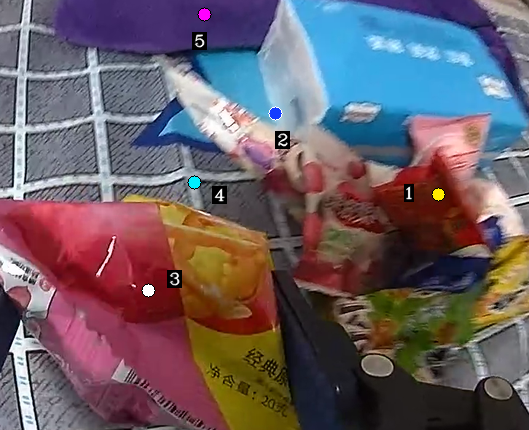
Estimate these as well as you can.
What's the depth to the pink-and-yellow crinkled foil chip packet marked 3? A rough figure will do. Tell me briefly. Estimated at 9 cm.
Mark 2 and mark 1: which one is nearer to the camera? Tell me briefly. Mark 1 is nearer the lens.
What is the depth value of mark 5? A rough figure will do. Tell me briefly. The camera is 24 cm from mark 5.
